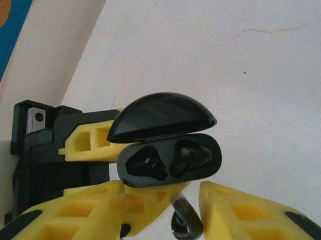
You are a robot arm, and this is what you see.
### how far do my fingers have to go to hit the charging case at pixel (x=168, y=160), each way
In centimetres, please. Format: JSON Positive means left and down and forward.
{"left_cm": -0.2, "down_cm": -1.7, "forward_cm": 0.1}

